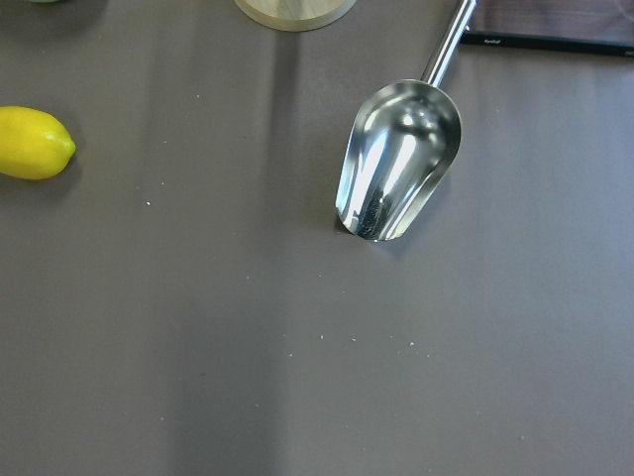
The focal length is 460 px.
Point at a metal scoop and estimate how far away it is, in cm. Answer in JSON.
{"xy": [403, 143], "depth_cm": 42.2}
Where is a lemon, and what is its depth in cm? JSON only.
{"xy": [36, 144], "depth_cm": 39.3}
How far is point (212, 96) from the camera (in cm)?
45.9
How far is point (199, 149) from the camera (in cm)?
44.8
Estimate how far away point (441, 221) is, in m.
0.434
